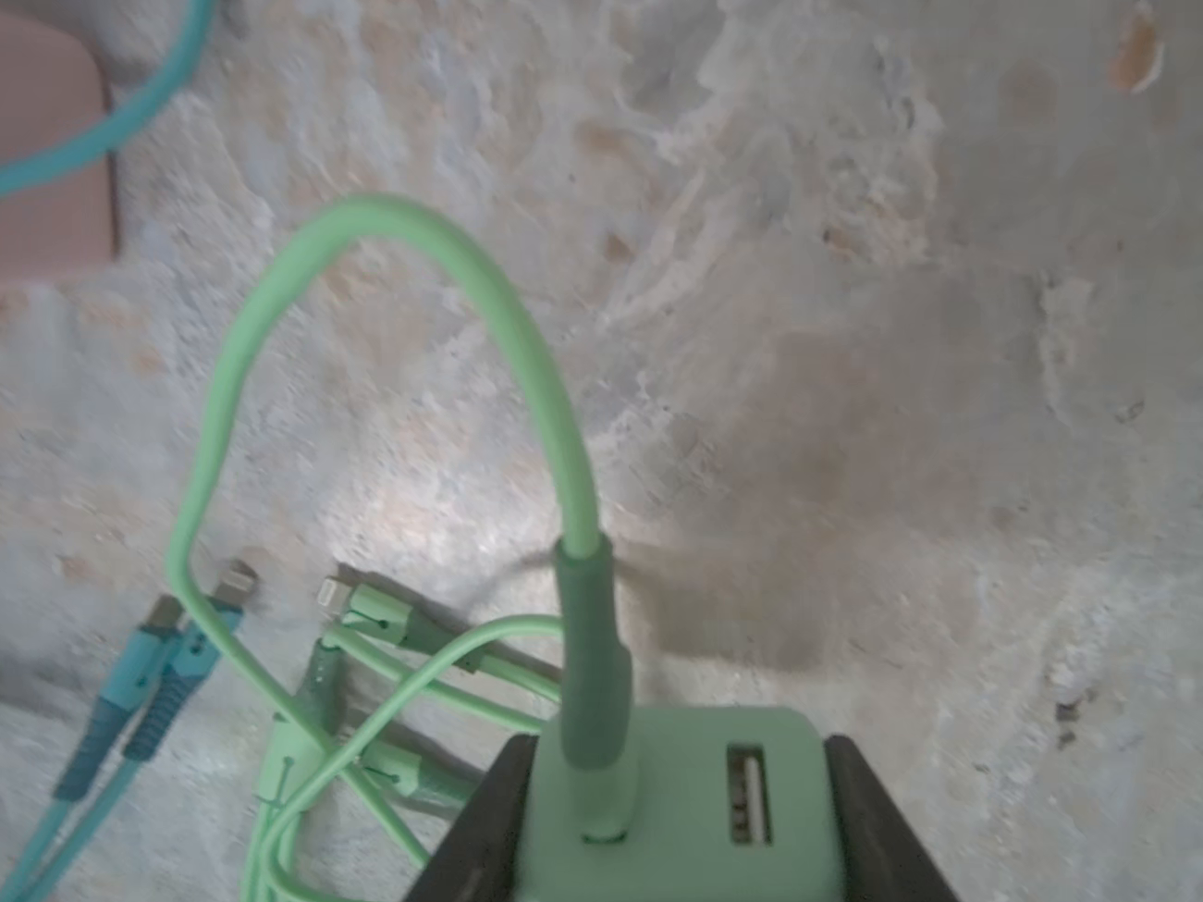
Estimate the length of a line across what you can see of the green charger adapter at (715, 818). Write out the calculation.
Actual size ≈ 3.8 cm
Edge pixels: (523, 818), (836, 818)
Size in the image = 836 − 523 = 313 px
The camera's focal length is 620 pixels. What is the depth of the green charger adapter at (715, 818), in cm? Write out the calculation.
Distance from the camera = focal length × actual size / size in the image = 620 × 3.8 / 313 = 7.5 cm
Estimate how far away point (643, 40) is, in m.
0.107
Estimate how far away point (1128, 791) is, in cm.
13.5
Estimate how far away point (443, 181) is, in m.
0.118
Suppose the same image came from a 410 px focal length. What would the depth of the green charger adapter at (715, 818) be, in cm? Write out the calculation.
Distance from the camera = focal length × actual size / size in the image = 410 × 3.8 / 313 = 5.0 cm
